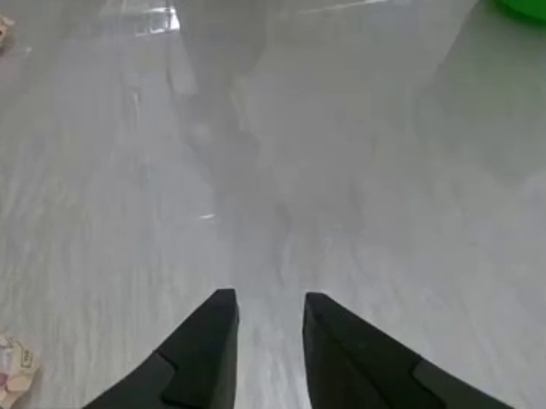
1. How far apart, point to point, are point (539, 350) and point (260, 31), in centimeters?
30.3
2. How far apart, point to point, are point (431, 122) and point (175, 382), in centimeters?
31.6
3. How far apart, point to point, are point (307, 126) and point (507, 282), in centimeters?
15.0
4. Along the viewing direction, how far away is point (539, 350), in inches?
9.4
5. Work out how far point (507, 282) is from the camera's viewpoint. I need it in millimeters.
262
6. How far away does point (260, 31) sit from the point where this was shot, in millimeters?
412
